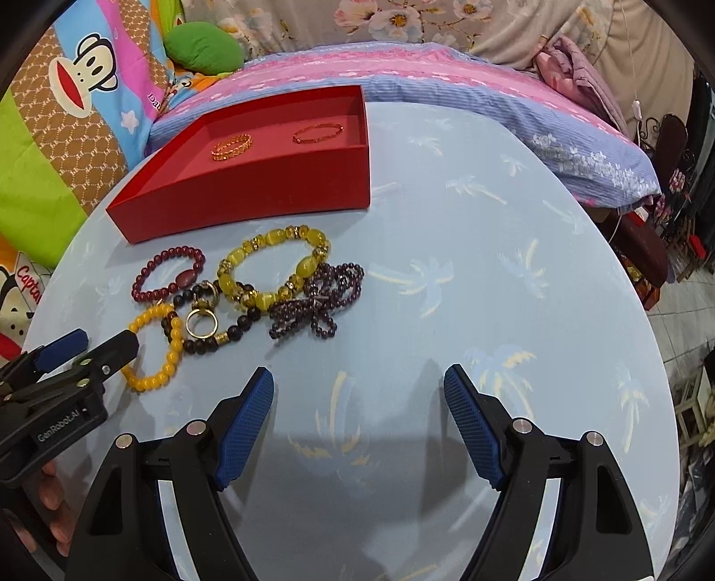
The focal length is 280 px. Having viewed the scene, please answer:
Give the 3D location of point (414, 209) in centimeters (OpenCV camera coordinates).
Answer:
(4.1, -6.8, 19.5)

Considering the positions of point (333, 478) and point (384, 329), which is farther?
point (384, 329)

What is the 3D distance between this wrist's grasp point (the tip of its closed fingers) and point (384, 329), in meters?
0.028

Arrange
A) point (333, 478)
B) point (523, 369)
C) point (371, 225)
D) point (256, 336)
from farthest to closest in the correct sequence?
point (371, 225) → point (256, 336) → point (523, 369) → point (333, 478)

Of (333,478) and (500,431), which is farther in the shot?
(333,478)

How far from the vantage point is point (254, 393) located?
0.096 meters

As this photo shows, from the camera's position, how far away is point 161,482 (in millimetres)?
94

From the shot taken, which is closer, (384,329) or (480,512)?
(480,512)

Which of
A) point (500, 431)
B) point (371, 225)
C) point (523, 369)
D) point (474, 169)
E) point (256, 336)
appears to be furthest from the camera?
point (474, 169)

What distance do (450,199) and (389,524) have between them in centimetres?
21.6

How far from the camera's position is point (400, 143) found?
0.263 metres

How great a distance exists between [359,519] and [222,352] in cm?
11.0

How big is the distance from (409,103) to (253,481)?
506 millimetres

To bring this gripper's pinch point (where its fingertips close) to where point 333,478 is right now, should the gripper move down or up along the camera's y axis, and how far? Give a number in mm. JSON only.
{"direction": "down", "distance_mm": 41}

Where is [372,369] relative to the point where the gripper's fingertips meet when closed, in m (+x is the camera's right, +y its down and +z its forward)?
(0.005, -0.003, 0.001)

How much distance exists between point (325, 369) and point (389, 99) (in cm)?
47.2

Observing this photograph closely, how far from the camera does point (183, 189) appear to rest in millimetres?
163

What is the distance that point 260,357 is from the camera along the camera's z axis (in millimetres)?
137

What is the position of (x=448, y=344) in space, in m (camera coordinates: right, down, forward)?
(0.046, 0.022, 0.135)

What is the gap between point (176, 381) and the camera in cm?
12.9

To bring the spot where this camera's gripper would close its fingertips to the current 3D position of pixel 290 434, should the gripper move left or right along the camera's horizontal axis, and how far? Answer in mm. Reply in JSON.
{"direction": "left", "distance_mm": 33}

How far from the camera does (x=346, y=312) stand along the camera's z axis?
5.90 inches

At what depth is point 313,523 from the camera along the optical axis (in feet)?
0.295

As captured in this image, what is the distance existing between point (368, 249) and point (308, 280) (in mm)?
44

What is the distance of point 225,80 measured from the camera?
58.9 centimetres

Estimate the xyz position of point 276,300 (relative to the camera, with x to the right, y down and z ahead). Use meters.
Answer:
(-0.045, 0.000, 0.148)

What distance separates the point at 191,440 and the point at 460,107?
21.74 inches
